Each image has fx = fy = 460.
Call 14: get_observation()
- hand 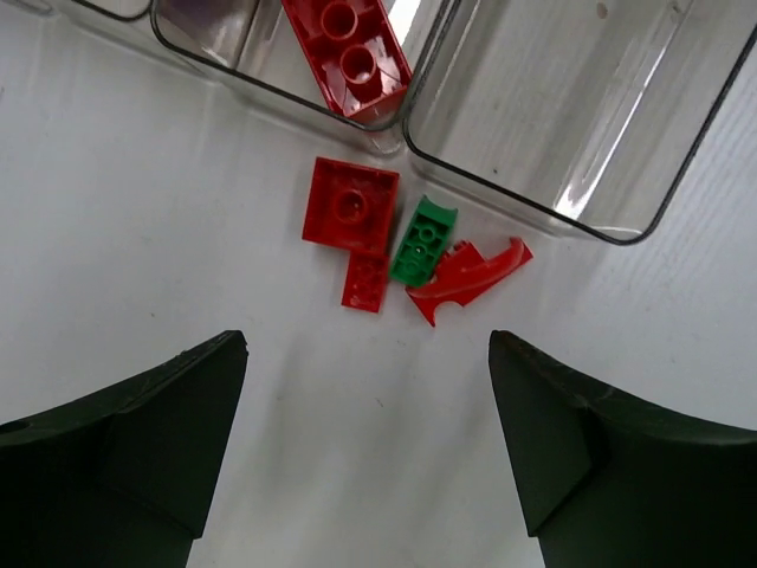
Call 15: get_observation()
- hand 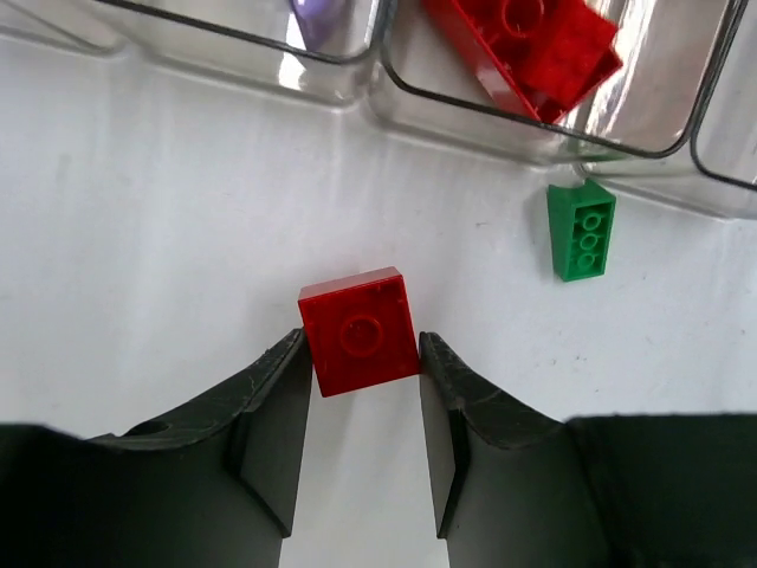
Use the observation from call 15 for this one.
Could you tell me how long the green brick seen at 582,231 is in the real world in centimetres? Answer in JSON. {"value_cm": 3.4}
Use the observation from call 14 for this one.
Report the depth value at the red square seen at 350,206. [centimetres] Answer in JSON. {"value_cm": 17.5}
